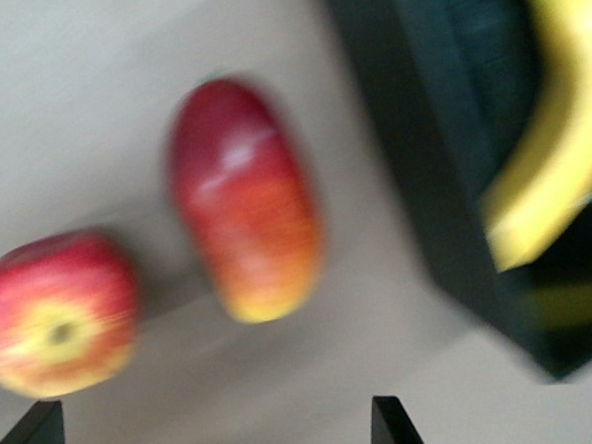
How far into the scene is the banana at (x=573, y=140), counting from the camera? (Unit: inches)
12.0in

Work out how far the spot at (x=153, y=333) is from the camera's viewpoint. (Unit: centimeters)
27.9cm

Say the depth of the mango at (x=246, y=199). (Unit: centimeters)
22.5cm

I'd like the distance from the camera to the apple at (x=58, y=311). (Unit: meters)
0.202m

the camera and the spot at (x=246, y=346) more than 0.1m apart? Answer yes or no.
Yes

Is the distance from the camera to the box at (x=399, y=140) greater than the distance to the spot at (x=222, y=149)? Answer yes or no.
Yes

